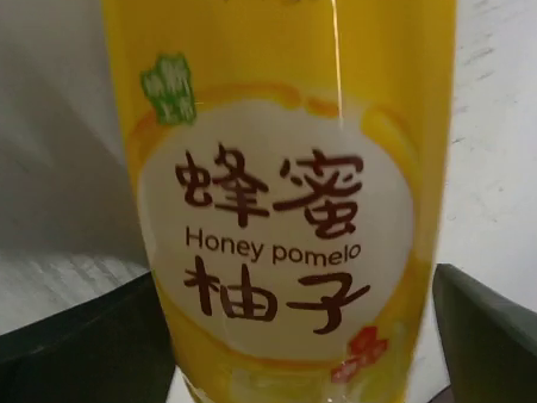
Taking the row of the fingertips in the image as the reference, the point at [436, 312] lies below it.
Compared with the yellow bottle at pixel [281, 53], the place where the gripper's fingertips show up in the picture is lower.
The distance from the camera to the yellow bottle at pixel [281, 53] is 6.9 centimeters.
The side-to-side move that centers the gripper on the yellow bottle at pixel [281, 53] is 0.1 centimeters to the left.
